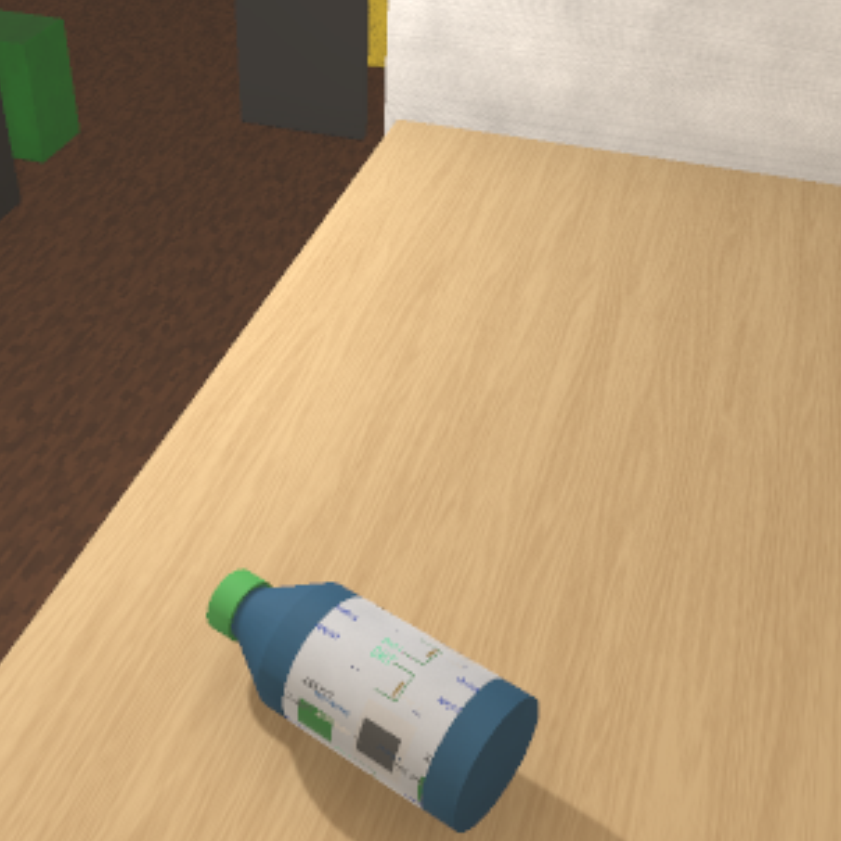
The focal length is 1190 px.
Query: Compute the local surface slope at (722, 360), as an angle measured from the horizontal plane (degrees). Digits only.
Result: 0
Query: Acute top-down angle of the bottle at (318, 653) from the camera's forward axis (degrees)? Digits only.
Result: 56
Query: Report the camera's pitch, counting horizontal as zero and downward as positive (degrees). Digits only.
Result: 37
